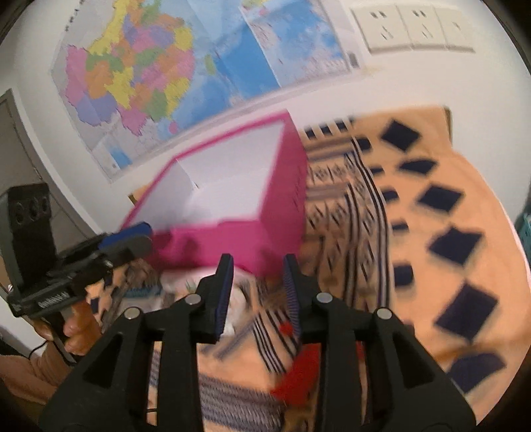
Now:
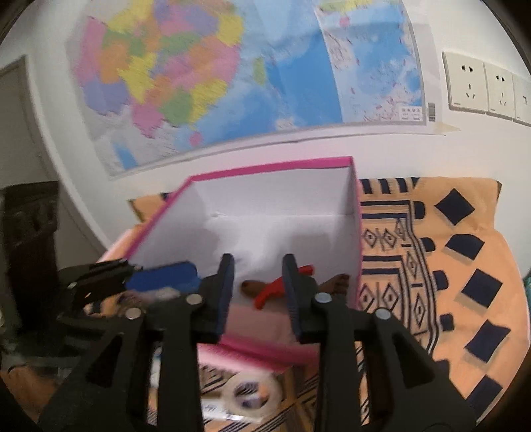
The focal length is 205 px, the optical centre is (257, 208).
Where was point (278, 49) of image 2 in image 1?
[219, 45]
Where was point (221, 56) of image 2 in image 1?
[180, 60]
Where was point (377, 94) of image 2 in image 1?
[301, 58]
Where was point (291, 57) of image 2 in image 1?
[230, 49]
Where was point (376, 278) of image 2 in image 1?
[324, 201]
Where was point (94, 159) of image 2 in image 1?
[93, 166]
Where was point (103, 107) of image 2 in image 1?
[95, 119]
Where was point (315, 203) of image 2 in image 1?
[271, 156]
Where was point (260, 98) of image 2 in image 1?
[214, 84]
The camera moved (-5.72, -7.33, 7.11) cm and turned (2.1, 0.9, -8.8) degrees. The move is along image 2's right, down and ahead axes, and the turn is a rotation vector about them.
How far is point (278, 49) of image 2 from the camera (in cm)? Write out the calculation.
Same point in image 1: (219, 45)
Lens distortion: too large to triangulate
Depth by eye ≈ 22.1 cm
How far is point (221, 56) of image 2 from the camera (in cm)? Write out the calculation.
Same point in image 1: (180, 60)
Lens distortion: too large to triangulate
Depth by eye ≈ 25.3 cm
